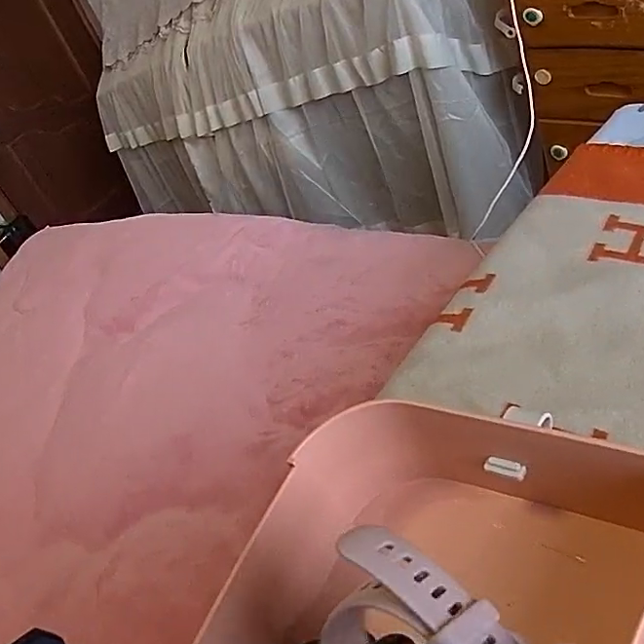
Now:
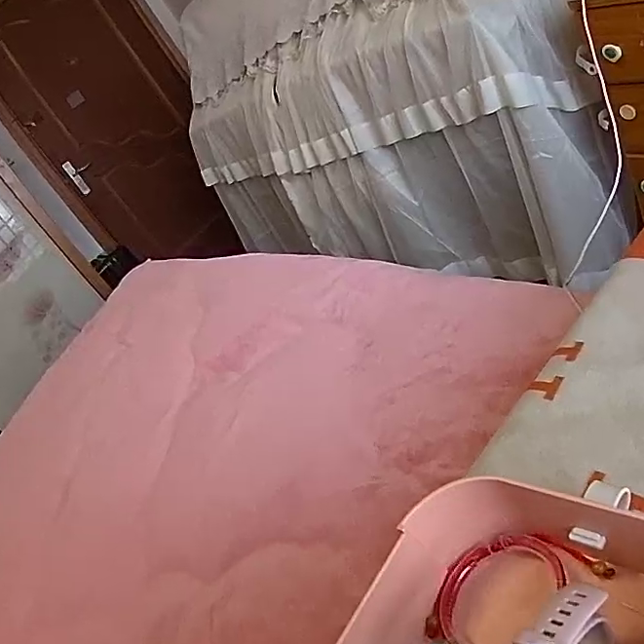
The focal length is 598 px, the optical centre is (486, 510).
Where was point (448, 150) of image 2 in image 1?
[356, 112]
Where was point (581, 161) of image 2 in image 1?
[491, 125]
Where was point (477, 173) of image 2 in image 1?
[384, 136]
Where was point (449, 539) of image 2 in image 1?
[345, 472]
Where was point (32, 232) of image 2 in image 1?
out of view
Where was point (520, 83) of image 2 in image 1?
[435, 44]
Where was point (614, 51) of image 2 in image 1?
[535, 14]
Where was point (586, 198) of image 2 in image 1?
[493, 163]
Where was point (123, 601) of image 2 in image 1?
[10, 578]
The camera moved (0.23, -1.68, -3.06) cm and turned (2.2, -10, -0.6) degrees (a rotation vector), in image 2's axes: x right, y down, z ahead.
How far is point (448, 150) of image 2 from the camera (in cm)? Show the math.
Match in image 1: (356, 112)
Lens distortion: too large to triangulate
Estimated depth: about 110.9 cm
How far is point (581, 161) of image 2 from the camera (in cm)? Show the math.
Match in image 1: (491, 125)
Lens distortion: too large to triangulate
Estimated depth: about 103.1 cm
